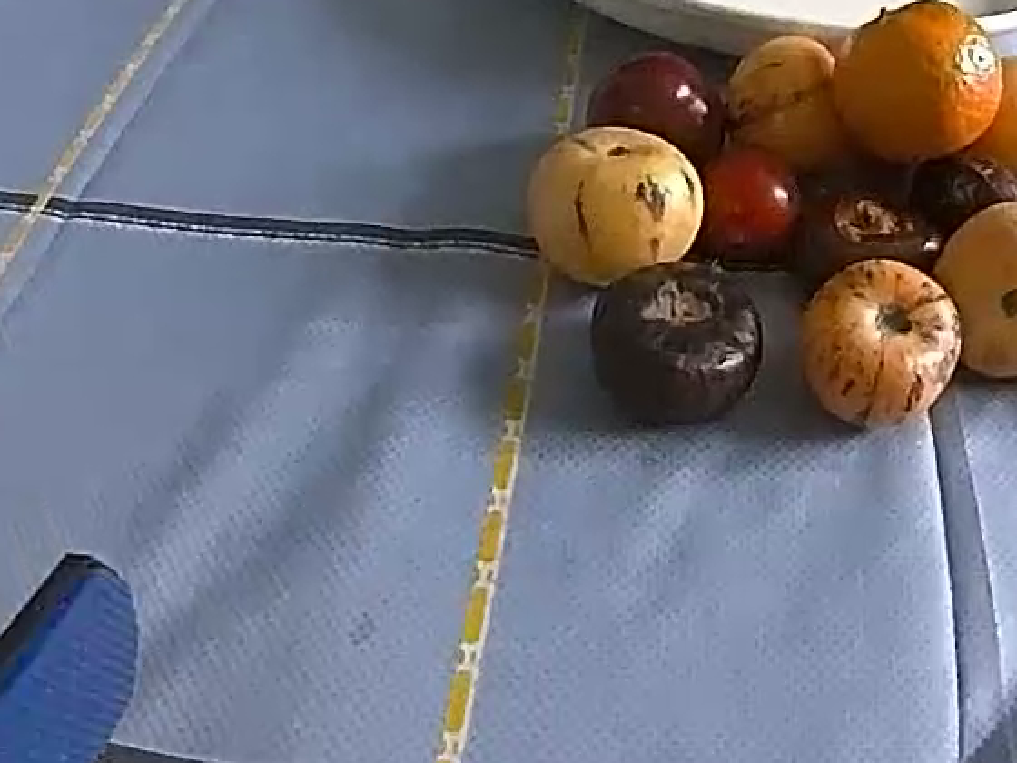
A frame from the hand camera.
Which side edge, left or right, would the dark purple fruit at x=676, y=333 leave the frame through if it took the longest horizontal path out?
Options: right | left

left

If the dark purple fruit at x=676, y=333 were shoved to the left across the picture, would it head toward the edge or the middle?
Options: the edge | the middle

the middle

